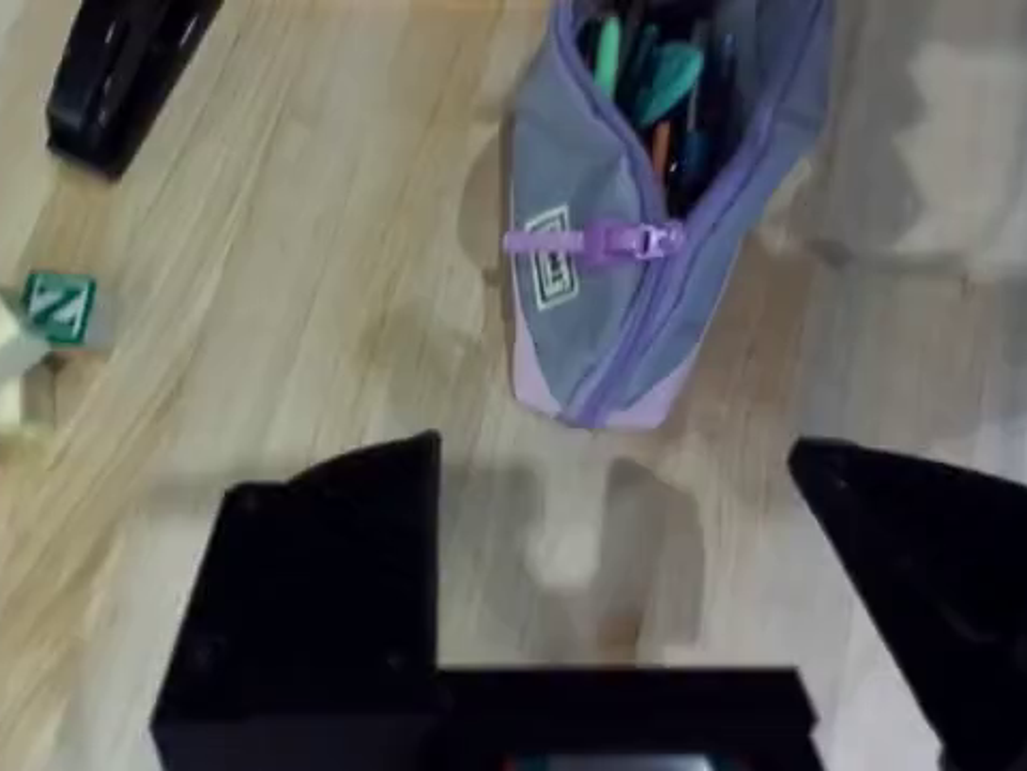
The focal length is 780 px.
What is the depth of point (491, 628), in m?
0.34
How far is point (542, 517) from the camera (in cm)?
35.1
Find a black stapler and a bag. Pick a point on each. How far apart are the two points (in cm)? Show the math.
Black stapler: pixel (135, 35), depth ≈ 35.2 cm
Bag: pixel (621, 290), depth ≈ 29.5 cm
Offset in the image plane ≈ 24.0 cm
Depth offset = 35.2 − 29.5 = 5.7 cm
Distance = √(offset in the image plane² + depth offset²) = √(24.0² + 5.7²) = 24.7 cm
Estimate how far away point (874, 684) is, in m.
0.34
